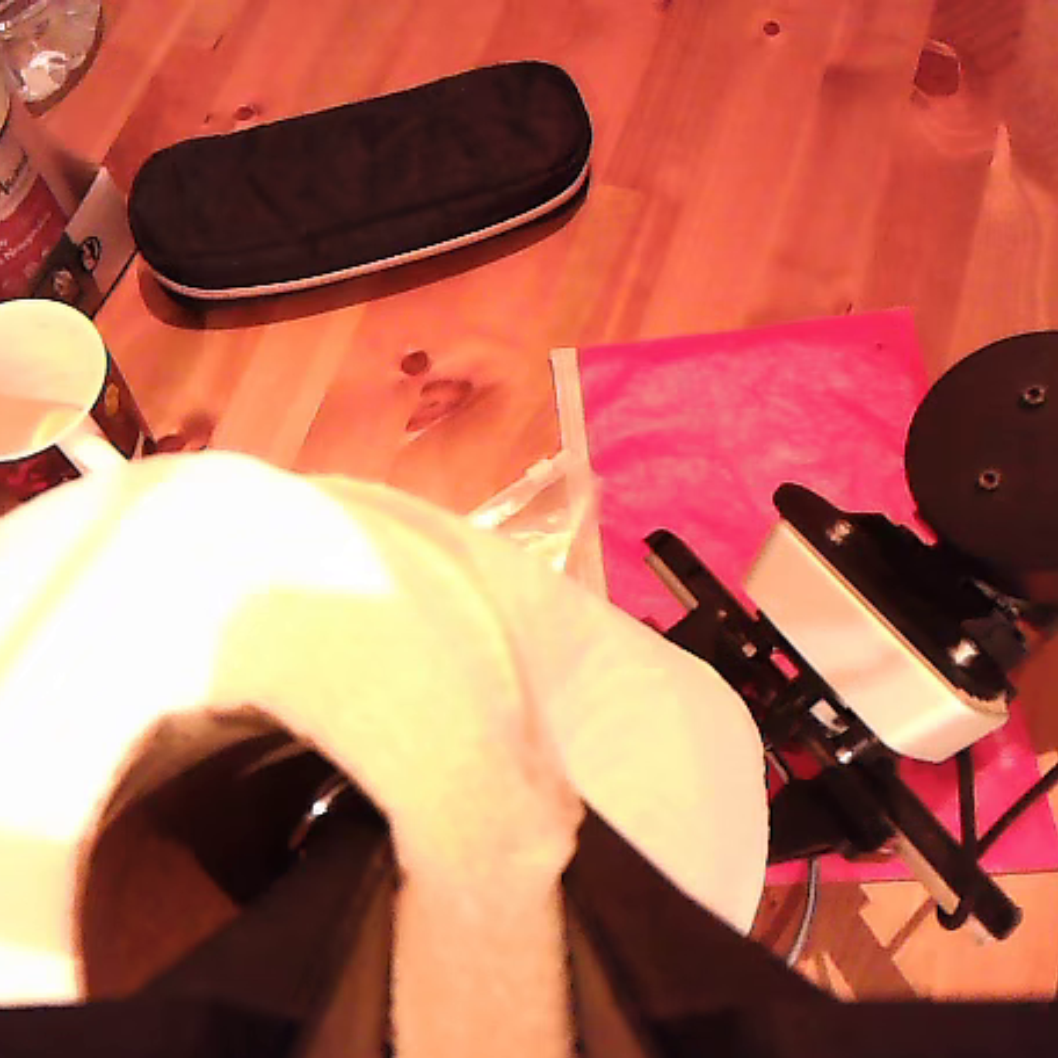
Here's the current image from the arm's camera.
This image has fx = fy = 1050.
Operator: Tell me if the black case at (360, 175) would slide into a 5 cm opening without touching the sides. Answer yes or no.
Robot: no
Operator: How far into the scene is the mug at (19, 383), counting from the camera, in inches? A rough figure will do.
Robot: 19 in
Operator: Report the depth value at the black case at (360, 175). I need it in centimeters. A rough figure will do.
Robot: 53 cm
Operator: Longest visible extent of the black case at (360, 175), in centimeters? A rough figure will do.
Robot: 24 cm
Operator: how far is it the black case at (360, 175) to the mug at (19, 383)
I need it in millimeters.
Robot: 195 mm
